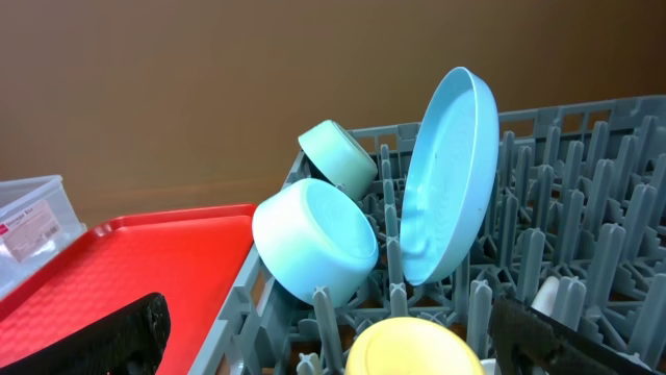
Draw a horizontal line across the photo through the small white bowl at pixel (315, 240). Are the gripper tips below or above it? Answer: In the photo, the gripper tips are below the small white bowl at pixel (315, 240).
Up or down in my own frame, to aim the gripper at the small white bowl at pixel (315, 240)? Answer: To aim directly at the small white bowl at pixel (315, 240), the end effector must shift, in its own frame, down.
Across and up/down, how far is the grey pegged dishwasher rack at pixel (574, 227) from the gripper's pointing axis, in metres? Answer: The alignment correction needed for the grey pegged dishwasher rack at pixel (574, 227) in the tool frame is 0.218 metres right and 0.086 metres down.
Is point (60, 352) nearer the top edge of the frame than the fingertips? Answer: No.
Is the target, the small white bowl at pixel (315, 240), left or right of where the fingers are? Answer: Left, I think.
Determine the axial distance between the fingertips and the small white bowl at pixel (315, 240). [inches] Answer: The small white bowl at pixel (315, 240) is 5.5 inches ahead.
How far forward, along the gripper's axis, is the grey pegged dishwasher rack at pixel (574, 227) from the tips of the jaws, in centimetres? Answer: Something like 18.7 centimetres.
